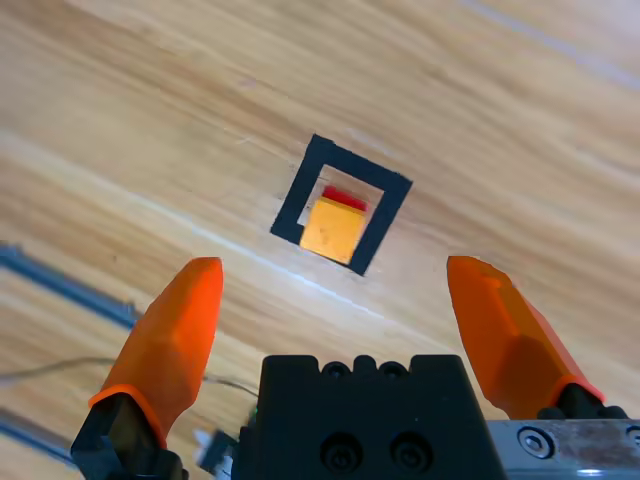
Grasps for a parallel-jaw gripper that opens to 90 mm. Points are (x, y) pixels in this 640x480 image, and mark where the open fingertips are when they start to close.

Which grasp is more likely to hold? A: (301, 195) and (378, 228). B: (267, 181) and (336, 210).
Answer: A

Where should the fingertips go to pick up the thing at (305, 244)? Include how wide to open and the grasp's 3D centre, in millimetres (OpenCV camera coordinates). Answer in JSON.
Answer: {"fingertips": [[299, 213], [369, 237]], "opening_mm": 62, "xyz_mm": [12, -19, 329]}

